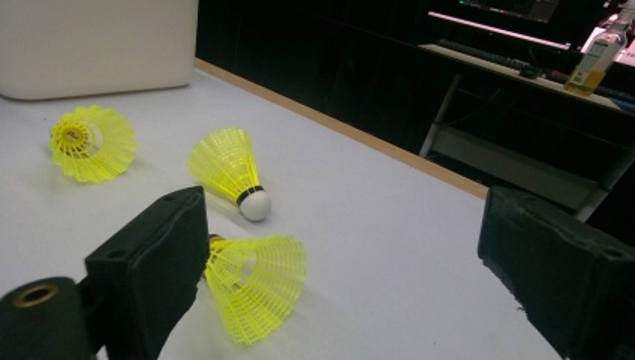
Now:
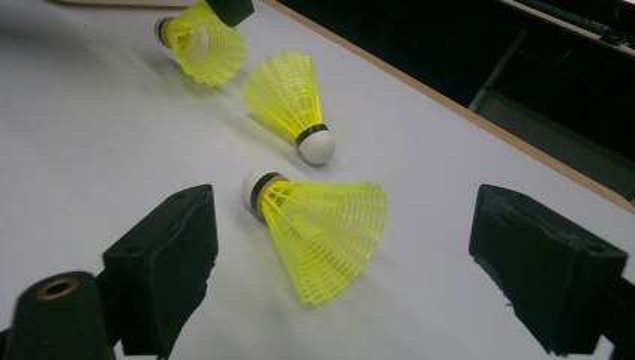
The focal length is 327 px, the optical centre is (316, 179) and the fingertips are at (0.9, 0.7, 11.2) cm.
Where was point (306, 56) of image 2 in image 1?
[240, 130]
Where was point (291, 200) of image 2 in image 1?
[220, 257]
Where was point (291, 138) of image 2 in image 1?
[233, 200]
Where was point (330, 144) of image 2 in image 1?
[266, 202]
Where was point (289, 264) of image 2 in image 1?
[221, 311]
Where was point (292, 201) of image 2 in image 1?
[222, 258]
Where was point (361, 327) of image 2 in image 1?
[291, 359]
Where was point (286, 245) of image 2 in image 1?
[218, 294]
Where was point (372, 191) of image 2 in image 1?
[291, 241]
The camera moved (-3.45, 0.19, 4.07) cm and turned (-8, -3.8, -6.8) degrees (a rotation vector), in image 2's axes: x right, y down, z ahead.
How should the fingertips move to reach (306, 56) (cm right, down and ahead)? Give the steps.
Same point in image 1: (240, 130)
Lens distortion: small
Corrected for the turn = (240, 130) rotated by (8, 3.8, 6.8) degrees = (270, 75)
Shift in x = 270 - 306 = -36 px
Pixels from centre = 270 - 316 = -46 px
Depth = (focal length × move right - pixels from centre × move ahead) / shift = (327 × (-3.45) - (-46) × 4.07) / (-36) = (-1128.15 - (-187.22)) / (-36) = -940.93 / (-36) = 26.1 cm
Right of the camera = (x - centre x) × depth / focal length = (306 - 316) × 26.1 / 327 = -0.8 cm
Down from the camera = (y - centre y) × depth / focal length = (56 - 179) × 26.1 / 327 = -9.8 cm
From the fingertips = (right, down, depth) - fingertips = (-0.8, -9.8, 26.1) - (0.9, 0.7, 11.2) = (-1.7, -10.5, 14.9) cm
Is that point where the fingertips would close? no
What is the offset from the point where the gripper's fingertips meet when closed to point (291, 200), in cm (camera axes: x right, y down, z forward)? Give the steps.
Same point in image 1: (220, 257)
Lens distortion: small
Corrected for the turn = (220, 257) rotated by (8, 3.8, 6.8) degrees = (239, 199)
Shift in x = 239 - 291 = -52 px
Pixels from centre = 239 - 316 = -77 px
Depth = (focal length × move right - pixels from centre × move ahead) / shift = (327 × (-3.45) - (-77) × 4.07) / (-52) = (-1128.15 - (-313.39)) / (-52) = -814.76 / (-52) = 15.7 cm
Right of the camera = (x - centre x) × depth / focal length = (291 - 316) × 15.7 / 327 = -1.2 cm
Down from the camera = (y - centre y) × depth / focal length = (200 - 179) × 15.7 / 327 = 1.0 cm
From the fingertips = (right, down, depth) - fingertips = (-1.2, 1.0, 15.7) - (0.9, 0.7, 11.2) = (-2.1, 0.3, 4.5) cm
Is that point where the fingertips would close? no
